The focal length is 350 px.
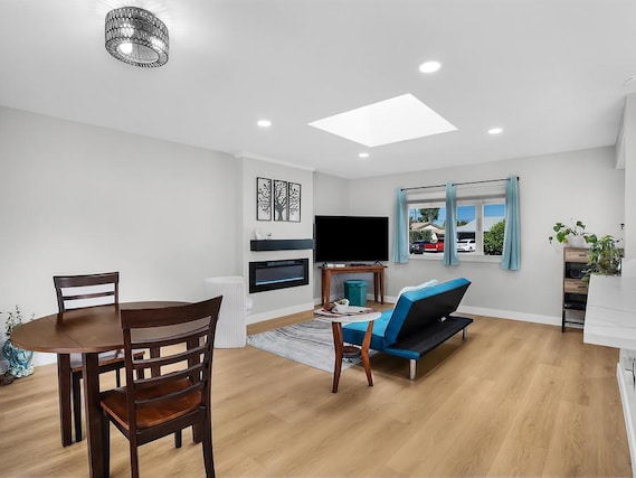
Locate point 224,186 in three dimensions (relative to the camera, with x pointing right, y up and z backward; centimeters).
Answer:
(-133, 74, -493)

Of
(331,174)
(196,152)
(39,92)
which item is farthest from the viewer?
(331,174)

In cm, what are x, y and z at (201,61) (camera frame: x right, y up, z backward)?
(-79, 120, -236)

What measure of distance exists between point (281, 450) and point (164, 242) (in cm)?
303

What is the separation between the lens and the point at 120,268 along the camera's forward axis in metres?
3.91

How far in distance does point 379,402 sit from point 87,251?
10.7 feet

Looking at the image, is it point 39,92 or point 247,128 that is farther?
point 247,128

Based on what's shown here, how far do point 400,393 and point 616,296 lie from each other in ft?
5.71

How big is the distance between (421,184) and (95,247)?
4996 millimetres

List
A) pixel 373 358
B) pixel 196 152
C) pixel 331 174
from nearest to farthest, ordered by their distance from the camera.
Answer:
pixel 373 358 → pixel 196 152 → pixel 331 174

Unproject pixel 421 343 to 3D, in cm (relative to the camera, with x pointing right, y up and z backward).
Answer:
(98, -98, -326)

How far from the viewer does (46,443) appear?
2.16 meters

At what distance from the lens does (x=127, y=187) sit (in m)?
3.99

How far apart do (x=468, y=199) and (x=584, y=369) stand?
308 centimetres

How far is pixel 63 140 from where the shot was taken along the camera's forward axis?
3527 mm

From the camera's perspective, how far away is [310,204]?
596 cm

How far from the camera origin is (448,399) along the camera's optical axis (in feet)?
8.96

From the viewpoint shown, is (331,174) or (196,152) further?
(331,174)

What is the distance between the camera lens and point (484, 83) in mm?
2710

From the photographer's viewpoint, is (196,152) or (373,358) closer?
(373,358)

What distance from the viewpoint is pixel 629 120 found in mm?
2872

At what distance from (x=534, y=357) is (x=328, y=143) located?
3.38 m

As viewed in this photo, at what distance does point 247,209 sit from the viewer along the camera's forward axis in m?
5.00
